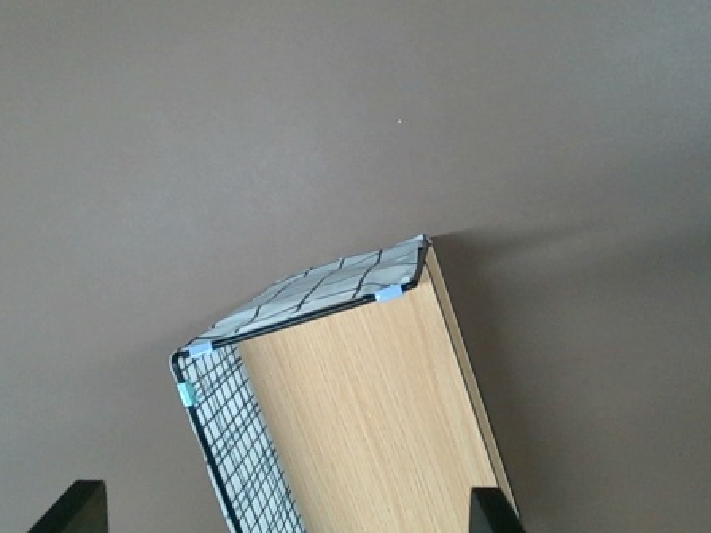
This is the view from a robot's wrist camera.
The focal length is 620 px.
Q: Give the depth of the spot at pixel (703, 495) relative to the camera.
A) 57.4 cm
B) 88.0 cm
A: A) 57.4 cm
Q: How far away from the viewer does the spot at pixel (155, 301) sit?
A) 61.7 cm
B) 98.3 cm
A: A) 61.7 cm
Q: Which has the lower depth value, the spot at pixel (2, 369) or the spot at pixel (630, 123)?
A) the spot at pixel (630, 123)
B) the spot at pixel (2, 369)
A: A) the spot at pixel (630, 123)
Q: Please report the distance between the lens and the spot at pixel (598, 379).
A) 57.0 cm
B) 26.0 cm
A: A) 57.0 cm
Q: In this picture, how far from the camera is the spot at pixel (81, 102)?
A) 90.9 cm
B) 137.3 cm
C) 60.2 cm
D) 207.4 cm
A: C) 60.2 cm
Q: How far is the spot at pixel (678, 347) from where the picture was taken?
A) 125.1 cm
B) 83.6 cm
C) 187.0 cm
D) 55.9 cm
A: D) 55.9 cm
